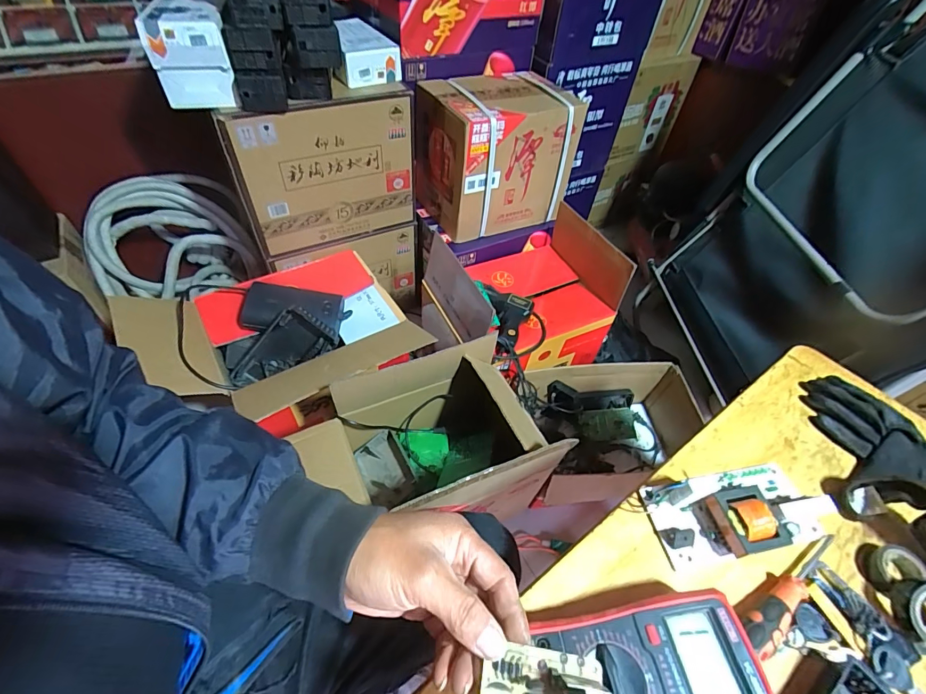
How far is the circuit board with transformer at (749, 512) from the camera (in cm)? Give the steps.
Edges: (654, 530), (831, 499)
Real size: about 17.1 cm
Apparent size = sqrt((831 - 654)^2 + (530 - 499)^2) = 180 px
Focal length: about 420 px
Depth = focal length * real size / apparent size = 420 * 17.1 / 180 = 39.9 cm
